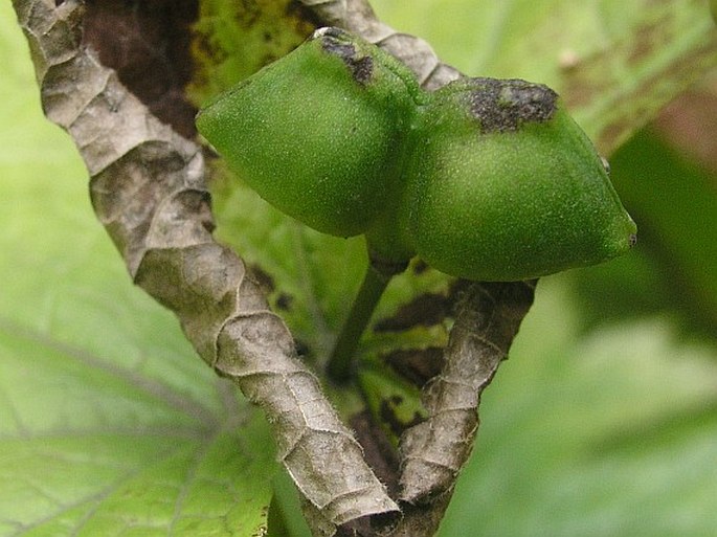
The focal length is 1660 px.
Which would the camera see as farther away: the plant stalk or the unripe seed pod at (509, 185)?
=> The plant stalk.
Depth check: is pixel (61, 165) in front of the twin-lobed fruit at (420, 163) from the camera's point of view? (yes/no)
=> No.
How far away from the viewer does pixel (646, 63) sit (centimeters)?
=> 15.3 cm.
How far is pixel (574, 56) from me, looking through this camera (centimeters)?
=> 15.4 cm.
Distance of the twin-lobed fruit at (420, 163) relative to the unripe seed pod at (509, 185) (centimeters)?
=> 0.7 cm.
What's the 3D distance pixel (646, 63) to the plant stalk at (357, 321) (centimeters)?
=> 3.9 cm.
